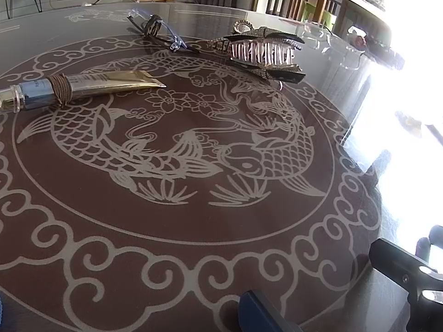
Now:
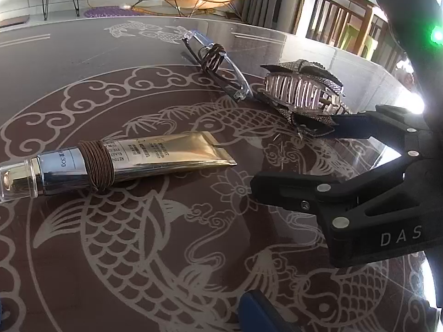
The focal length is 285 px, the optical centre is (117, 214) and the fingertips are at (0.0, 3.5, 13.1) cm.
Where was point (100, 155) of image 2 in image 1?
[62, 80]
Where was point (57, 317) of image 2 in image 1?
[35, 176]
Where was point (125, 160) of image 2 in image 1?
[80, 84]
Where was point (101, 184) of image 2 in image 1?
[63, 99]
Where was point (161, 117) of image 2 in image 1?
[108, 66]
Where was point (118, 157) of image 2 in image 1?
[75, 82]
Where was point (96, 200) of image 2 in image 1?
[61, 113]
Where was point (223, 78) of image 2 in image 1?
[160, 39]
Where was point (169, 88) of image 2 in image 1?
[115, 49]
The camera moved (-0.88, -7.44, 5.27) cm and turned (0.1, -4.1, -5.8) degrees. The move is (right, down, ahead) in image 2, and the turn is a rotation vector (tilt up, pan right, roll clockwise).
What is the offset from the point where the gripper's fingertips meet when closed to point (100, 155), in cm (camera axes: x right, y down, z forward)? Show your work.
Same point in image 1: (62, 80)
Lens distortion: too large to triangulate
Depth: about 14.8 cm
Right of the camera = (x - centre x) * depth / focal length = (100 - 117) * 14.8 / 285 = -0.9 cm
Down from the camera = (y - centre y) * depth / focal length = (155 - 214) * 14.8 / 285 = -3.1 cm
Offset = (right, down, depth) - fingertips = (-0.9, -3.1, 14.8) - (0.0, 3.5, 13.1) = (-0.9, -6.6, 1.7) cm
Between the fingers? no
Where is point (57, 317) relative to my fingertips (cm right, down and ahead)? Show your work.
Same point in image 1: (35, 176)
Lens distortion: small
Without the rotation = (35, 176) rotated by (-0.1, 4.1, 5.8) degrees = (61, 170)
Shift in y = 170 - 317 = -147 px
Pixels from centre = 170 - 214 = -44 px
Depth = (focal length * move down - pixels from centre * move ahead) / shift = (285 * (-7.44) - (-44) * 5.27) / (-147) = (-2120.4 - (-231.88)) / (-147) = -1888.52 / (-147) = 12.8 cm
Right of the camera: about -2.9 cm
Down from the camera: about 5.0 cm
Offset = (right, down, depth) - fingertips = (-2.9, 5.0, 12.8) - (0.0, 3.5, 13.1) = (-2.9, 1.5, -0.3) cm
Between the fingers? maybe
